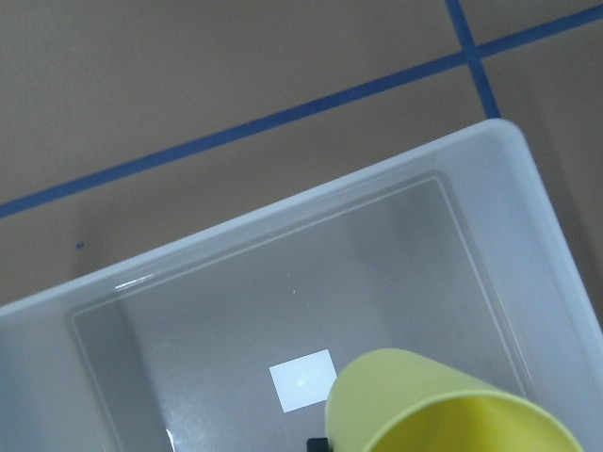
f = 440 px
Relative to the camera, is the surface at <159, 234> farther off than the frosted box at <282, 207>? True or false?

true

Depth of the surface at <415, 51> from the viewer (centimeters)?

31.4 centimeters

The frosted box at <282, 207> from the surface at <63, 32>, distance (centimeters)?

24.1 centimeters

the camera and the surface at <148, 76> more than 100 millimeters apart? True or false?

true

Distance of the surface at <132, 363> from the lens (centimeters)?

32.0 centimeters

